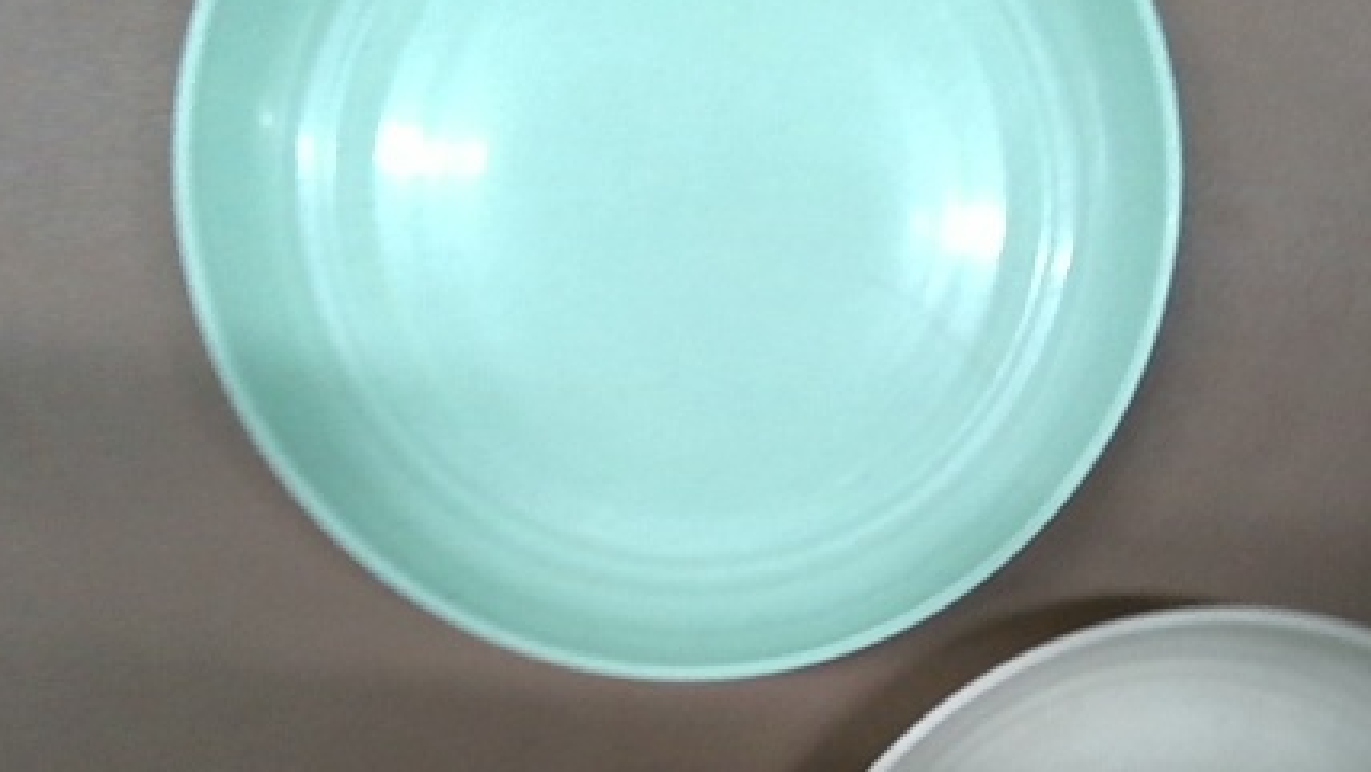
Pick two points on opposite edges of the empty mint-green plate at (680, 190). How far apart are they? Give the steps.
True size ≈ 19.7 cm
Edge pixels: (174, 203), (1180, 203)
Apparent size = 1180 − 174 = 1006 px
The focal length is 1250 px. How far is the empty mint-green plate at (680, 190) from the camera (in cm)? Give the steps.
Distance = focal length × true size / apparent size = 1250 × 19.7 / 1006 = 24.5 cm
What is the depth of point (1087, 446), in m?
0.253
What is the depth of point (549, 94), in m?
0.260
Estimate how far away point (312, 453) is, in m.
0.254
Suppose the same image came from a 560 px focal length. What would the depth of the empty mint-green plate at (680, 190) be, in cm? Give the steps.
Distance = focal length × true size / apparent size = 560 × 19.7 / 1006 = 11.0 cm
